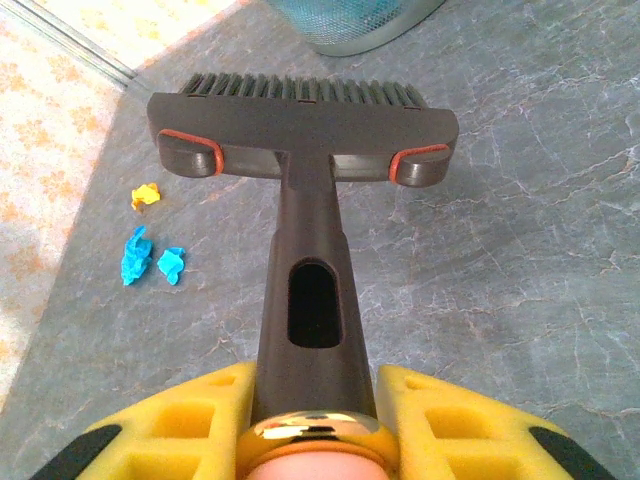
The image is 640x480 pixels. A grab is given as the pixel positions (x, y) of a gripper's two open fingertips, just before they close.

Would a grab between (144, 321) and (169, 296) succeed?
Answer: No

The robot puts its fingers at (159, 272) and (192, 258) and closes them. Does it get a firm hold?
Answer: Yes

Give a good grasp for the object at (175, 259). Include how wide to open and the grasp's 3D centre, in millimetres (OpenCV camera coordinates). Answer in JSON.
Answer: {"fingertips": [[161, 275], [189, 254]], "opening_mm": 49, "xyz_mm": [-160, 30, 419]}

